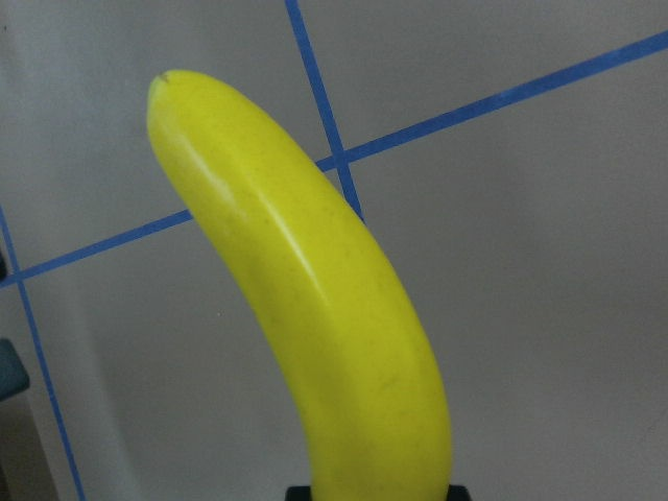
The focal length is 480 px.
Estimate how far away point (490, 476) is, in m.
0.360
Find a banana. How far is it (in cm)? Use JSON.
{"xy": [324, 291], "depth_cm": 10.7}
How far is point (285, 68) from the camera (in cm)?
38.4
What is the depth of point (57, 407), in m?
0.533
